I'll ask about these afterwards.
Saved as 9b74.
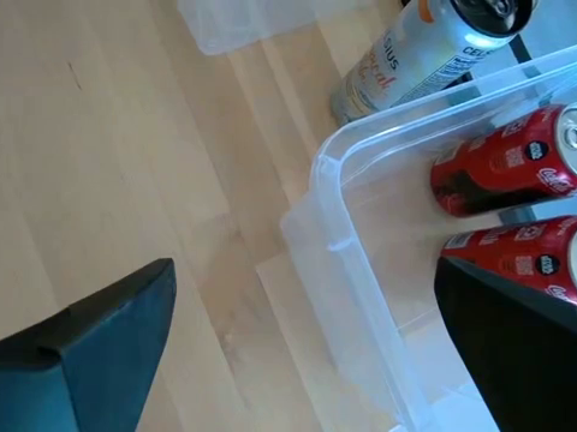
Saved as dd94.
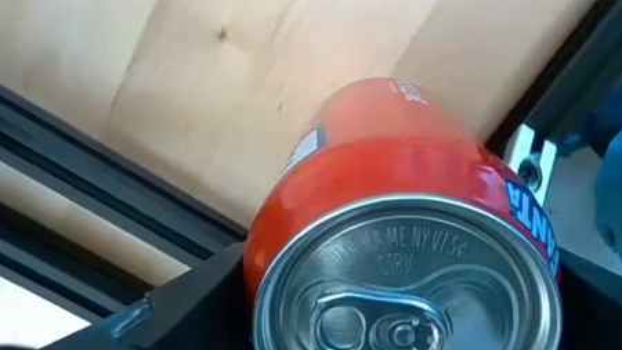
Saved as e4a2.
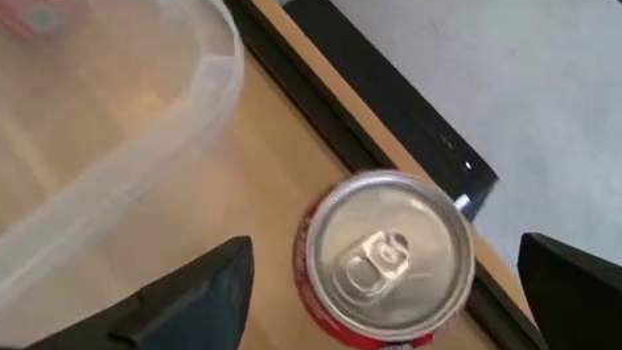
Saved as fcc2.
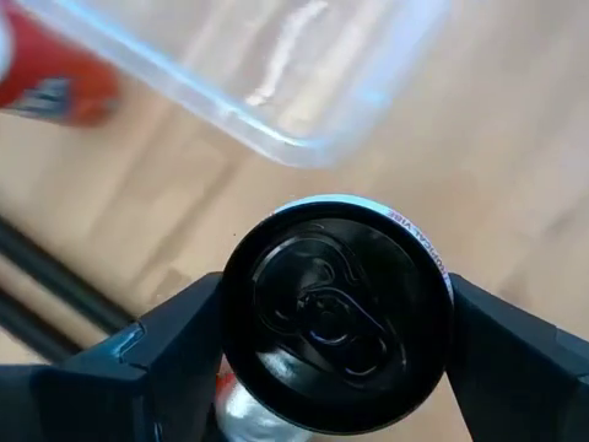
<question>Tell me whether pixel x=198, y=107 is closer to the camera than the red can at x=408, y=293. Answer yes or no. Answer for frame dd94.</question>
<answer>No</answer>
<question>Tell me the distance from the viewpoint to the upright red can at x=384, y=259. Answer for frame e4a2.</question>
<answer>0.141 m</answer>
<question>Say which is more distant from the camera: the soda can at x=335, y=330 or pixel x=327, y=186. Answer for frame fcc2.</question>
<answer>Pixel x=327, y=186</answer>
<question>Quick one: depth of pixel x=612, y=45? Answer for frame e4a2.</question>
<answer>1.179 m</answer>
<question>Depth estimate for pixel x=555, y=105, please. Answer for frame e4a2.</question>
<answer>1.129 m</answer>
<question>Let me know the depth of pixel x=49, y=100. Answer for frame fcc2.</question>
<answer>0.255 m</answer>
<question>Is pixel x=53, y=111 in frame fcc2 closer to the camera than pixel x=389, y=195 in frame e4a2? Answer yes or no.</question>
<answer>No</answer>
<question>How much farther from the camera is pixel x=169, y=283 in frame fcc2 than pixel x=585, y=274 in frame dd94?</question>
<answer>0.264 m</answer>
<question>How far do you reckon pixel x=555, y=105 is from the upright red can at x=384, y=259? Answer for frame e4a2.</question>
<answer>1.204 m</answer>
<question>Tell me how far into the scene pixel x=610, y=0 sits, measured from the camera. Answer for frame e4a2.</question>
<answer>1.225 m</answer>
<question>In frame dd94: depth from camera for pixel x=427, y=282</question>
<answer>0.074 m</answer>
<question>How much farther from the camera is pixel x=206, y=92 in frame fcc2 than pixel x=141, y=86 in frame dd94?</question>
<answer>0.132 m</answer>
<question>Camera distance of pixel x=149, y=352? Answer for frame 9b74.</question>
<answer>0.087 m</answer>
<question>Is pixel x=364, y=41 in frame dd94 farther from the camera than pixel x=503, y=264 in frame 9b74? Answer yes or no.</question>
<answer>No</answer>
